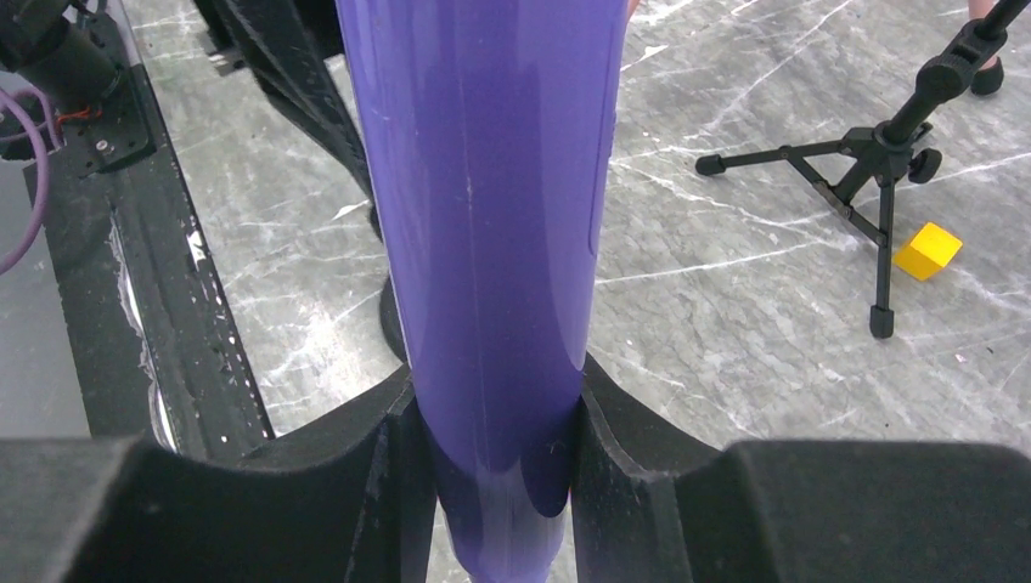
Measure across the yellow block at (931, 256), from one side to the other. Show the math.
True size ≈ 2.7 cm
Opposite edges: (912, 237), (942, 267)
Apparent size = √((942 - 912)² + (267 - 237)²) = 42 px
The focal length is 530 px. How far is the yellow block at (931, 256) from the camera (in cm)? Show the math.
Distance from the camera = focal length · true size / apparent size = 530 · 2.7 / 42 = 34.1 cm
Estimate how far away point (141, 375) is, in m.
0.39
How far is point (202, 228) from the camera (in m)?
0.44
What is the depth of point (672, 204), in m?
0.41
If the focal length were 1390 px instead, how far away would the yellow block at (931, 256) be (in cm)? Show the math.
Distance from the camera = focal length · true size / apparent size = 1390 · 2.7 / 42 = 89.4 cm
